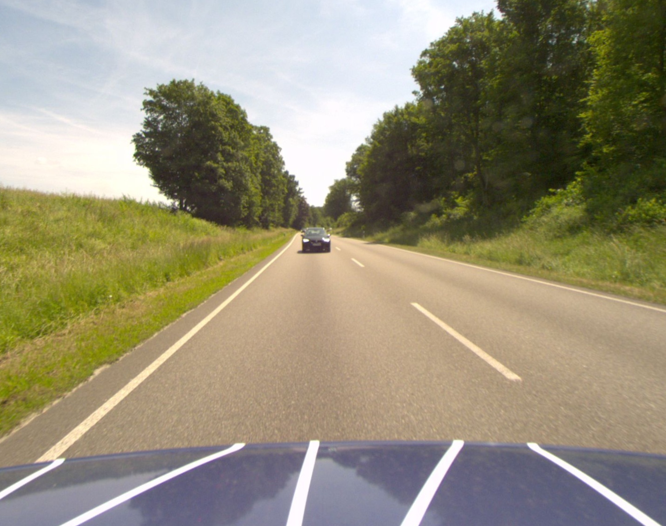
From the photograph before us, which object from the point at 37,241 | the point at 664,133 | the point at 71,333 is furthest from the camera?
the point at 664,133

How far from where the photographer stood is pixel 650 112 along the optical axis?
2754 centimetres

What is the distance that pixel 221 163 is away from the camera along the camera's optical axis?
1575 inches

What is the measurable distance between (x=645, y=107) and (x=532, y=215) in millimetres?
9160

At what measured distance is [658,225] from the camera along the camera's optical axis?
15069 millimetres

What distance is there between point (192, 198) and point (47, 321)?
3625 cm

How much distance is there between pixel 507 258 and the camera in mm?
17879

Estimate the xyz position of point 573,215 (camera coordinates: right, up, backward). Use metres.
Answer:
(10.83, 2.19, -19.64)

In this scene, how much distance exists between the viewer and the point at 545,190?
104ft

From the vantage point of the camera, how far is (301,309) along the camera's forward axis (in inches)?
345

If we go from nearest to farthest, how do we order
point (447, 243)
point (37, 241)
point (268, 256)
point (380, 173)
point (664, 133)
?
point (37, 241), point (268, 256), point (447, 243), point (664, 133), point (380, 173)

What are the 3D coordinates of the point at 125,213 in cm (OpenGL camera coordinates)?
(-1191, 284, -2365)

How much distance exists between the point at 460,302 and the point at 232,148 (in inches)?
1491

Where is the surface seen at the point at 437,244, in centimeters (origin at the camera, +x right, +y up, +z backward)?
(686, 127, -2849)

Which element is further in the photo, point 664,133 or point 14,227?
point 664,133

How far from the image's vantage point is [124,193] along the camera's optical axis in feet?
98.7

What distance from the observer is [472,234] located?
100ft

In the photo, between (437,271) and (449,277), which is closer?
(449,277)

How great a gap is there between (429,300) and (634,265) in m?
6.28

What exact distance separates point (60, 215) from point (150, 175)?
24.1 m

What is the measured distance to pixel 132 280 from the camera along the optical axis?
407 inches

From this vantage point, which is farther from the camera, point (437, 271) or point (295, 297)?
point (437, 271)

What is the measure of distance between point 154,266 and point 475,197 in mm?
42236
